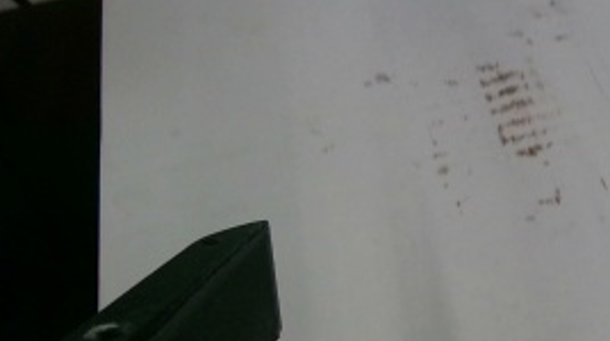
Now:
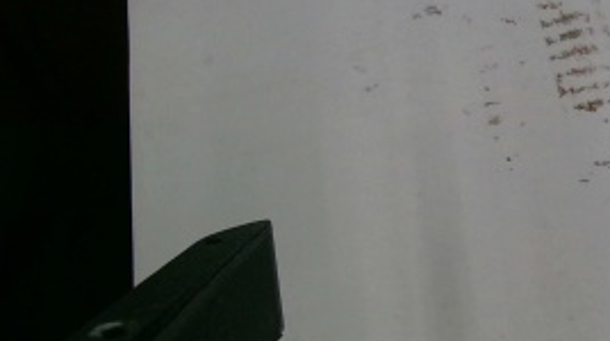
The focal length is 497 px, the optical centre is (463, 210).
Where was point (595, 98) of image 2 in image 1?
[534, 144]
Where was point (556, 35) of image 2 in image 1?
[495, 92]
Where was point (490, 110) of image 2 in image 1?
[438, 161]
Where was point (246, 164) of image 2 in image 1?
[211, 224]
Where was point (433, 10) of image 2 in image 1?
[382, 77]
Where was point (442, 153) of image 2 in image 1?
[396, 202]
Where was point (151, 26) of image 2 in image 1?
[122, 106]
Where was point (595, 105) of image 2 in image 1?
[535, 150]
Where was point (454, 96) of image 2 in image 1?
[404, 151]
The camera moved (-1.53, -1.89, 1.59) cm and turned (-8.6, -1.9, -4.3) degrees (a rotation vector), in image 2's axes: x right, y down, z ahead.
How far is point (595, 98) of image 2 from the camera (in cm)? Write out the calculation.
Match in image 1: (534, 144)
Lens distortion: small
Corrected for the turn = (534, 144) rotated by (8.6, 1.9, 4.3) degrees = (561, 72)
Shift in x = 561 - 595 = -34 px
Pixels from centre = 561 - 463 = 98 px
Depth = (focal length * move right - pixels from centre * move ahead) / shift = (497 * (-1.53) - 98 * 1.59) / (-34) = (-760.41 - 155.82) / (-34) = -916.23 / (-34) = 26.9 cm
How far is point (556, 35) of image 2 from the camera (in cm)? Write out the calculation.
Match in image 1: (495, 92)
Lens distortion: small
Corrected for the turn = (495, 92) rotated by (8.6, 1.9, 4.3) degrees = (526, 13)
Shift in x = 526 - 556 = -30 px
Pixels from centre = 526 - 463 = 63 px
Depth = (focal length * move right - pixels from centre * move ahead) / shift = (497 * (-1.53) - 63 * 1.59) / (-30) = (-760.41 - 100.17) / (-30) = -860.58 / (-30) = 28.7 cm
